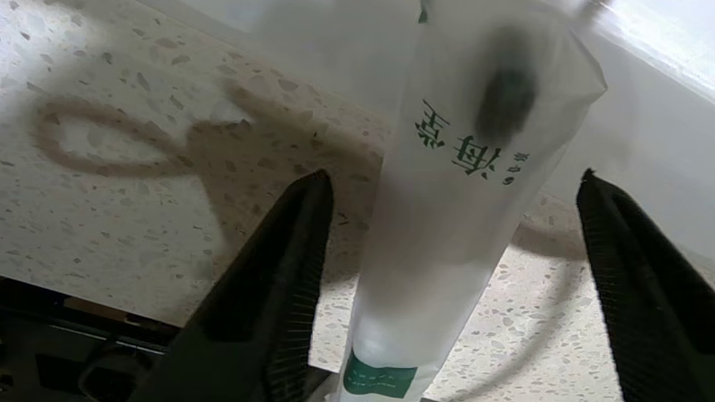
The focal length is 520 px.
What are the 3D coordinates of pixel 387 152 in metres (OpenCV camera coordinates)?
(0.008, -0.012, 0.125)

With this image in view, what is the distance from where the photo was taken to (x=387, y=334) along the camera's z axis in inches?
6.46

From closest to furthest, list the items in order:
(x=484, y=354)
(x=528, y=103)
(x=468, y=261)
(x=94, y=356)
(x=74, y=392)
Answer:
(x=528, y=103), (x=468, y=261), (x=484, y=354), (x=94, y=356), (x=74, y=392)

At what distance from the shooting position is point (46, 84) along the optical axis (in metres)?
0.126

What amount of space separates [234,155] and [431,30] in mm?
61

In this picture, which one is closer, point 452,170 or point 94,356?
point 452,170

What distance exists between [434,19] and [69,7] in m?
0.075

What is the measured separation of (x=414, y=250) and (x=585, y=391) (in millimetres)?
132

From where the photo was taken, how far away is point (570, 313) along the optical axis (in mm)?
167

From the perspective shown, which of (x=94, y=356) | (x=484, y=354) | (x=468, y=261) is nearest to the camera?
(x=468, y=261)

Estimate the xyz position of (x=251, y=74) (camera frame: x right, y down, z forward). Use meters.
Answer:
(-0.024, -0.029, 0.122)

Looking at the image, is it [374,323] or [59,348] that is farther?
[59,348]

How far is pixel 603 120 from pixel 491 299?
0.278 feet

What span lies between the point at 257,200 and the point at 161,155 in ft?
0.086

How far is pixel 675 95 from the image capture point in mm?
224

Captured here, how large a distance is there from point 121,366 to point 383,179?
245 mm

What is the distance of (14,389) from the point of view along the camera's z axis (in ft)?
1.174

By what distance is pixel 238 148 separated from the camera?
0.132 m

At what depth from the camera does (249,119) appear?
125 mm

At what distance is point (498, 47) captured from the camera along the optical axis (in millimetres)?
89

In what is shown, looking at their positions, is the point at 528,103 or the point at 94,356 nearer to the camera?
the point at 528,103

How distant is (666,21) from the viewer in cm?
21.7

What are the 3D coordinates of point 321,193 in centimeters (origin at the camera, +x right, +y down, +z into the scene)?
(-0.8, -0.2, 11.5)
